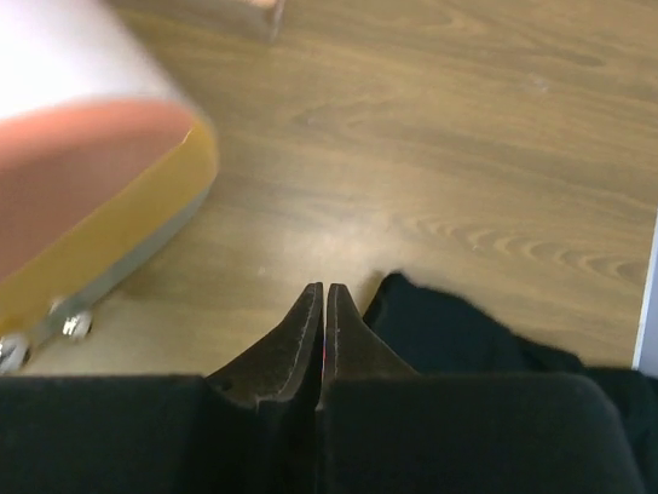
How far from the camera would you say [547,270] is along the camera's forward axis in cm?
36.6

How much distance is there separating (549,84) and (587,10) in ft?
0.24

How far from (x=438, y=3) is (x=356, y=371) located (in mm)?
356

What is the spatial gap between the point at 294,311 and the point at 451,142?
0.905 ft

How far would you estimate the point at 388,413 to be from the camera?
0.107ft

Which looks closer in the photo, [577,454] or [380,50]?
[577,454]

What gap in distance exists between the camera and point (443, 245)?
1.164 feet

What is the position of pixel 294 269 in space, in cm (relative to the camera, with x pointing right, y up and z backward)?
(-2.4, -1.6, -33.9)

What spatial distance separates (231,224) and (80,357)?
131 mm

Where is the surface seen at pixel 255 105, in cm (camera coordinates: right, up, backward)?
(-5.2, 10.0, -33.7)

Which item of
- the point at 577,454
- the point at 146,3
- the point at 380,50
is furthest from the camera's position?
the point at 380,50

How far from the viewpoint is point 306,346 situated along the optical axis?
0.10 m

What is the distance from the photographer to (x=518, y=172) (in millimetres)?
364

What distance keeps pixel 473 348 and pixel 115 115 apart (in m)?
0.27

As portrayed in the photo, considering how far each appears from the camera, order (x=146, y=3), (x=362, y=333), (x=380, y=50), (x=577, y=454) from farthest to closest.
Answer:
(x=380, y=50)
(x=146, y=3)
(x=362, y=333)
(x=577, y=454)

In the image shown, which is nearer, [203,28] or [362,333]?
[362,333]

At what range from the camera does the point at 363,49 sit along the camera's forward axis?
0.35 m

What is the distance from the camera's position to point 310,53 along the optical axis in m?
0.34

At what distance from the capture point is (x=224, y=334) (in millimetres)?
332

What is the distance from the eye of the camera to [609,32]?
37.8 centimetres

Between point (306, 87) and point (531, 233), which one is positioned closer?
point (306, 87)

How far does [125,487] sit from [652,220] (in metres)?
0.45

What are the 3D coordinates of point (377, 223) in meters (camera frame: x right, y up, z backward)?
(0.036, 0.017, -0.348)
